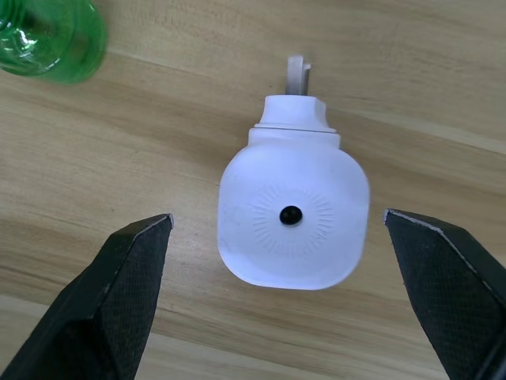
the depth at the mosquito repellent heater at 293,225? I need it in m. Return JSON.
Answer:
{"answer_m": 0.106}
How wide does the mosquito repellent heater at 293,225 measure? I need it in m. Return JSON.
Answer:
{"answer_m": 0.049}
